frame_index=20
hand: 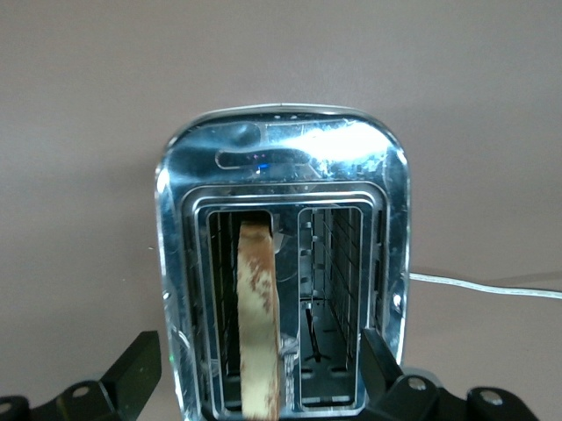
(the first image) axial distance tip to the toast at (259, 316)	1.1 centimetres.
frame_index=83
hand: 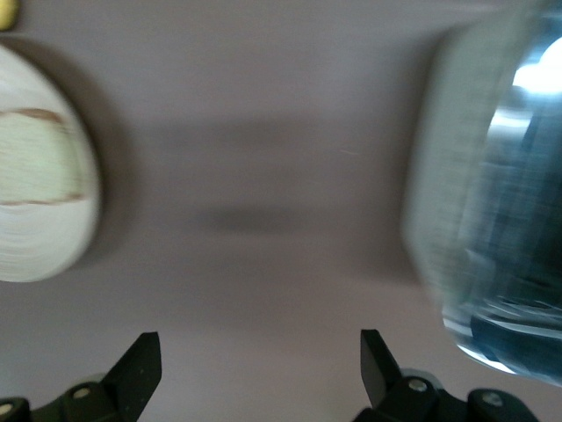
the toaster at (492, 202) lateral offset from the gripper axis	14.2 centimetres right.
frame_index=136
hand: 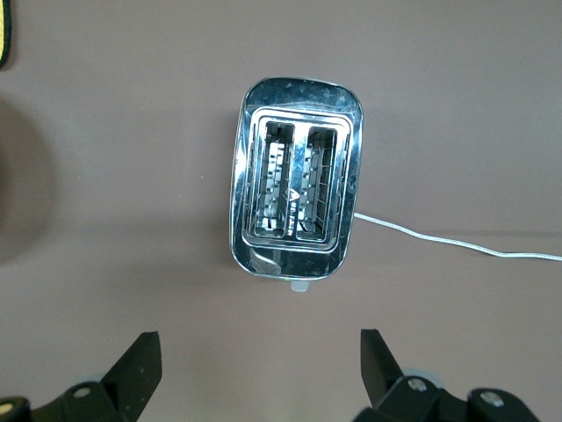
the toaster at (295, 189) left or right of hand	Right.
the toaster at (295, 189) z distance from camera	41.4 centimetres.
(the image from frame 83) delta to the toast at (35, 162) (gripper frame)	29.6 centimetres left, 9.2 centimetres up and 27.2 centimetres forward.
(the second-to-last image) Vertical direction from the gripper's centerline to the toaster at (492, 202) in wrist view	Up.
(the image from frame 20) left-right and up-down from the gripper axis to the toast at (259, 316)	0.2 centimetres left and 0.5 centimetres up.
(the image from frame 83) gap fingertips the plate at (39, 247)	43.2 centimetres.
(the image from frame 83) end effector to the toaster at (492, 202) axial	5.3 centimetres.
